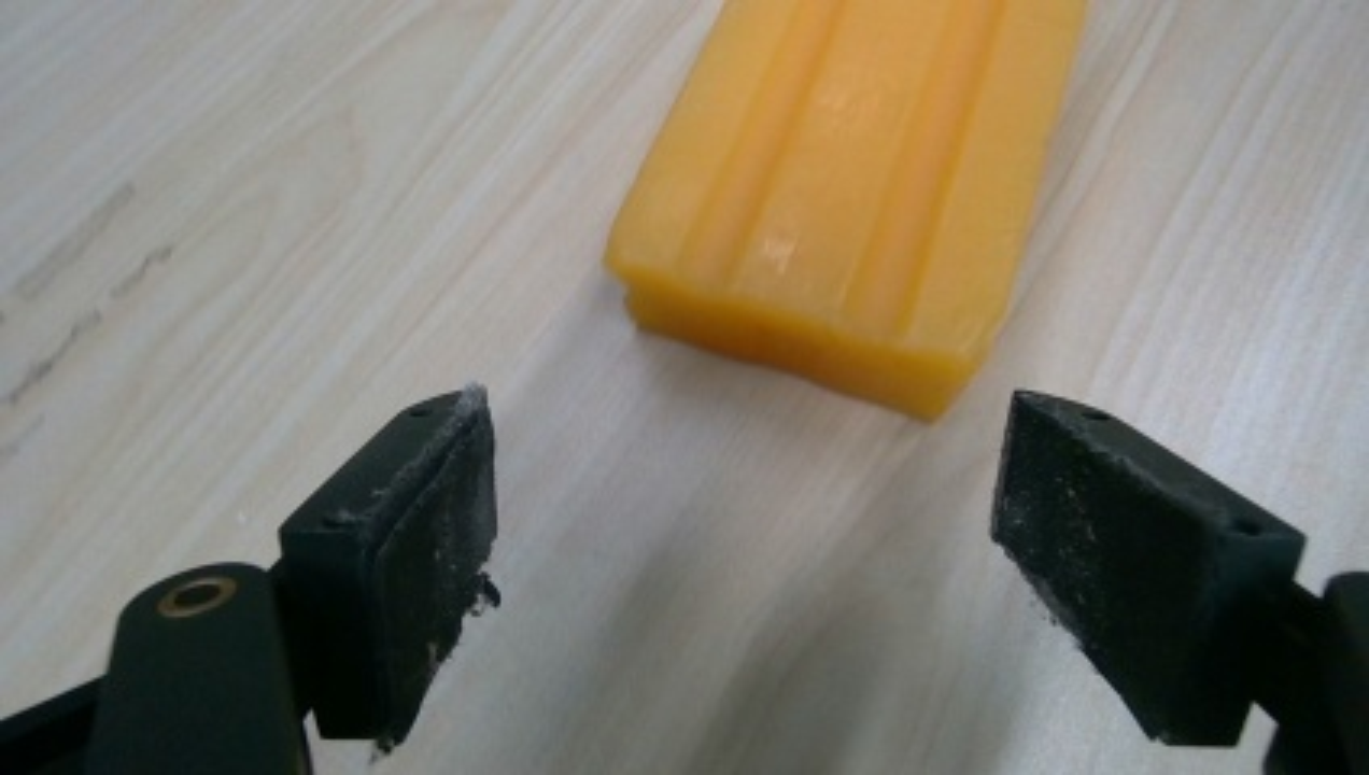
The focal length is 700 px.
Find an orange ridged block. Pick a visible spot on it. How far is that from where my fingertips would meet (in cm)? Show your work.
Where the fingertips would meet: at (744, 434), depth ≈ 11.4 cm
Orange ridged block: at (824, 217), depth ≈ 12.4 cm
Forward = object depth − fingertip depth = 12.4 − 11.4 = 1.0 cm
Right of the fingertips ≈ 1.5 cm
Down from the fingertips ≈ -3.8 cm
Distance = √(forward² + right² + down²) = √(1.0² + 1.5² + (-3.8)²) = 4.2 cm
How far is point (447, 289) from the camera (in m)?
0.165
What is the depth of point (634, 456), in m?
0.145
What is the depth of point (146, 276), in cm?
17.7
